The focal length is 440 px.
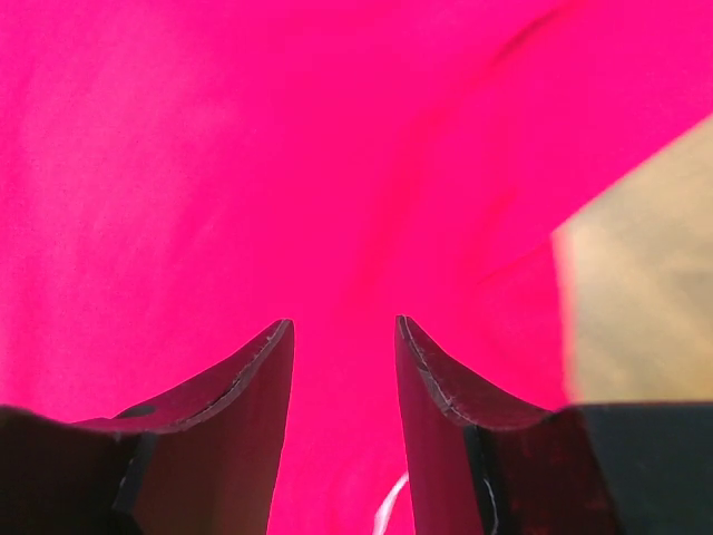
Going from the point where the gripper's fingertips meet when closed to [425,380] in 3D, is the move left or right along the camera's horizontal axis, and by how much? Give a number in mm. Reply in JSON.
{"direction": "right", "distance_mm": 19}

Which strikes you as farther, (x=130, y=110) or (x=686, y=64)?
(x=130, y=110)

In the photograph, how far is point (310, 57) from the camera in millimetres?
220

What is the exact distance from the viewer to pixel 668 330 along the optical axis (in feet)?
0.748

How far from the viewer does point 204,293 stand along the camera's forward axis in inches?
10.10

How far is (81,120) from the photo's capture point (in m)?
0.245

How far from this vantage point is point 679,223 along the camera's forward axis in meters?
0.216

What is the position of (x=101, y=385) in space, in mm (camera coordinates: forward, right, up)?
(281, -165, -73)

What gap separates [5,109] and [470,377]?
0.297 m

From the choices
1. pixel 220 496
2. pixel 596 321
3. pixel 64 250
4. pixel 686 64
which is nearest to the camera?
pixel 220 496

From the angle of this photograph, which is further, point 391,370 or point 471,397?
point 391,370

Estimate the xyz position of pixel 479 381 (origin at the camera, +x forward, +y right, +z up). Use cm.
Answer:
(9.0, 2.5, -2.3)

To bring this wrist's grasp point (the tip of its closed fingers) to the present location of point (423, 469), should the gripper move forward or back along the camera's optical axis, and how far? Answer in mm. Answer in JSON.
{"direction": "back", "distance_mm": 68}

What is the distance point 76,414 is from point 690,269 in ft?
1.223

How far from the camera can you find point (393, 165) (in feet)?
0.740

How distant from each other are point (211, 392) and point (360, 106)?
176 mm

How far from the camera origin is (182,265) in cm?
25.6

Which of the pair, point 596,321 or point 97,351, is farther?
point 97,351

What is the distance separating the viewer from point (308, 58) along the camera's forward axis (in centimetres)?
22.0

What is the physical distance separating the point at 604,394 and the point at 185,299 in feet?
0.798

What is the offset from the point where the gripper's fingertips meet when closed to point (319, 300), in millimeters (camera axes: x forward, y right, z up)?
(98, -17, 3)

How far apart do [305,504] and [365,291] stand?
145 millimetres

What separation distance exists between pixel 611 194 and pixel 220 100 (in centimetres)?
20.6

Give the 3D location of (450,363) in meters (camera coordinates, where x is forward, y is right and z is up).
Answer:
(0.101, 0.021, -0.021)

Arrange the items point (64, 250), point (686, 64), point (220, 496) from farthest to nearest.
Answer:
point (64, 250), point (686, 64), point (220, 496)

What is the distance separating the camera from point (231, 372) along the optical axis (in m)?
0.096

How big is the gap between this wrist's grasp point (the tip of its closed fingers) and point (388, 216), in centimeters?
9.8
